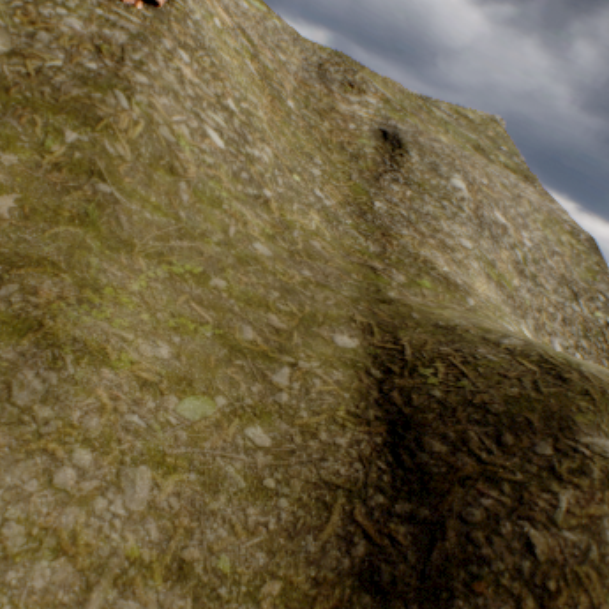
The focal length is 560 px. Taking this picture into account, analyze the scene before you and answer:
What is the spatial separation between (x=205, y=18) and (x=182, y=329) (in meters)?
28.9

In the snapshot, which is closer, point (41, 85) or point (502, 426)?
point (502, 426)

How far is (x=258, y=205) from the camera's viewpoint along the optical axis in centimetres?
3180

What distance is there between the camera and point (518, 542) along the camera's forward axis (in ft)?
59.1

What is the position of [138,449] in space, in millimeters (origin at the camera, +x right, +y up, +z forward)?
(-5314, -4633, 17339)

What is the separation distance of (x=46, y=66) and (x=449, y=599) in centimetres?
2883

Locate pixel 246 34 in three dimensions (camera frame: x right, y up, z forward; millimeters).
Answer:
(-4977, 22005, 47459)

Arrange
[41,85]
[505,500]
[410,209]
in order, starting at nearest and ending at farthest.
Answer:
[505,500] → [41,85] → [410,209]

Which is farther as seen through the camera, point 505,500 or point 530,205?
point 530,205

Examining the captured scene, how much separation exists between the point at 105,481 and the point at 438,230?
31815 millimetres

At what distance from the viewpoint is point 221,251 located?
86.8 ft

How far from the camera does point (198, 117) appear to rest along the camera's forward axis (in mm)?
32451

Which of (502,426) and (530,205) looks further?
(530,205)

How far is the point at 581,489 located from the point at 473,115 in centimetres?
6970

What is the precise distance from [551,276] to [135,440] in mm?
42093

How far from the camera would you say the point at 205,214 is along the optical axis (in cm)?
2790

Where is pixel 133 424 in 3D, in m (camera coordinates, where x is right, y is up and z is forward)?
(-5.60, -3.93, 17.75)

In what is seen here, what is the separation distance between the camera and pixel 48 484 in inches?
600

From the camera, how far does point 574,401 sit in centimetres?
2199

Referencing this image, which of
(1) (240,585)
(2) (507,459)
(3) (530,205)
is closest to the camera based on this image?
(1) (240,585)

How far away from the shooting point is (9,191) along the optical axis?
21604 mm

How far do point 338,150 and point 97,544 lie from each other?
36595 mm

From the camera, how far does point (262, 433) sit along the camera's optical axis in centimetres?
1999
